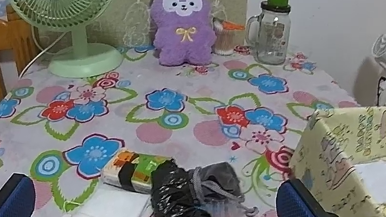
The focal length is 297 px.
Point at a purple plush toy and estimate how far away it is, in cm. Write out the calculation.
Location: (183, 22)
Edge pixels: (155, 25), (211, 18)
Apparent size = √((211 - 155)² + (25 - 18)²) = 56 px
Physical size ≈ 12.8 cm
Distance from the camera = focal length · physical size / apparent size = 297 · 12.8 / 56 = 67.9 cm
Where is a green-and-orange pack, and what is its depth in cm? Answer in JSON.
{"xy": [134, 170], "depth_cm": 32.4}
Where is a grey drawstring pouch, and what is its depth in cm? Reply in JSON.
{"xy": [218, 180], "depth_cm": 28.2}
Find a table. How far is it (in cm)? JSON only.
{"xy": [103, 115], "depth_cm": 48.0}
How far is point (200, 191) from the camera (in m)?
0.291
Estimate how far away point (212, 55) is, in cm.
70.4
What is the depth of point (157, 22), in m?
0.656
